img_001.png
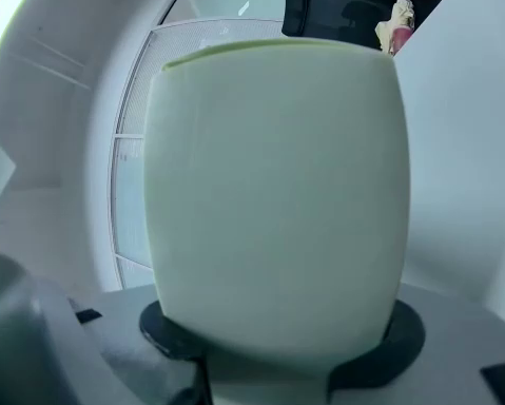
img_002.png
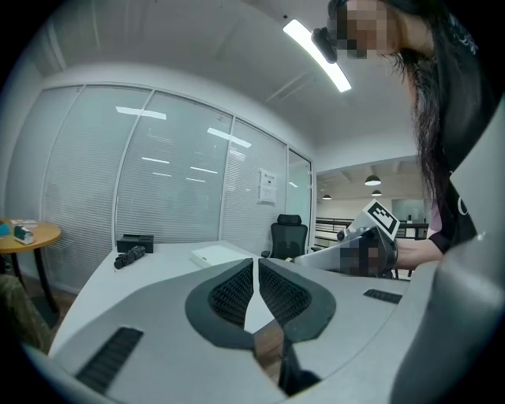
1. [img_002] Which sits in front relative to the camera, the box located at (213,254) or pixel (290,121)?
The box located at (213,254).
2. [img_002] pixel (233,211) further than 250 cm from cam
No.
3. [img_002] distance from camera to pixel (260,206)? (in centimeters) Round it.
About 160 cm.
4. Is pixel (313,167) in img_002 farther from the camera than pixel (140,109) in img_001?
Yes.
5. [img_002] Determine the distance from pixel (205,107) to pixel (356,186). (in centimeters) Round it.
About 572 cm.
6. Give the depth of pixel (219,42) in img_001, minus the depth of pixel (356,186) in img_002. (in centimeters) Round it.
-315 cm.
